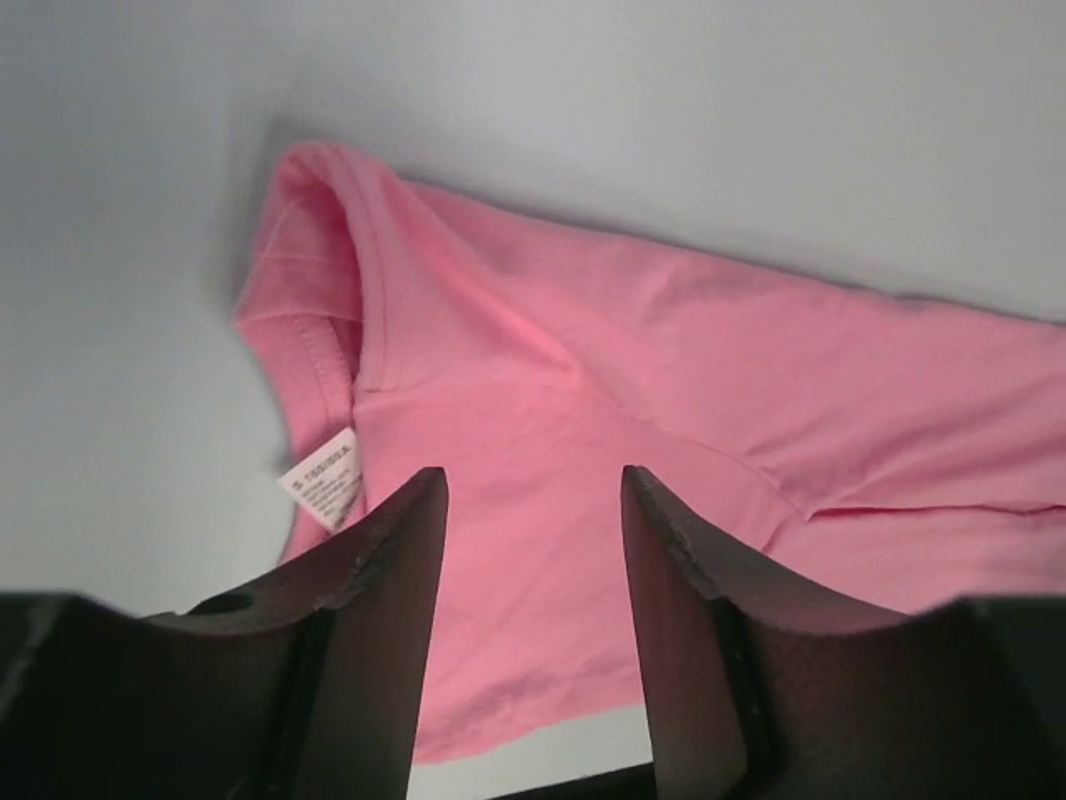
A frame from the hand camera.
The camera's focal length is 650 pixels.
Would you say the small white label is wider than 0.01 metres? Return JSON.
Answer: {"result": true}
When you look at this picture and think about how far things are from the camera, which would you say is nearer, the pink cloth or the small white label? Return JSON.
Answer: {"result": "small white label"}
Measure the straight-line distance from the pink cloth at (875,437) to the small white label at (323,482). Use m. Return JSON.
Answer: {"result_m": 0.267}
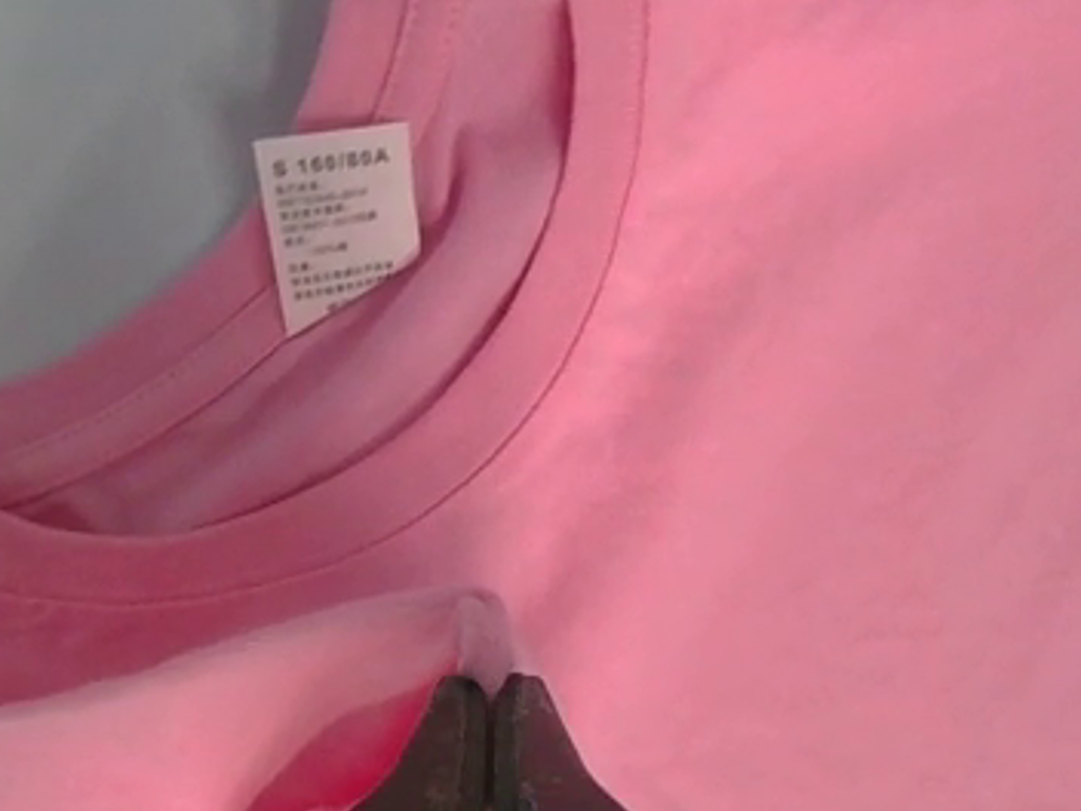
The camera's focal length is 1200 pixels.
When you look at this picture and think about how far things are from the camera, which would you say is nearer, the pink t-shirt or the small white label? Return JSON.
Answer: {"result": "small white label"}
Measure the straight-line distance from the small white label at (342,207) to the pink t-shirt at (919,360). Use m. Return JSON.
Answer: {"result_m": 0.146}
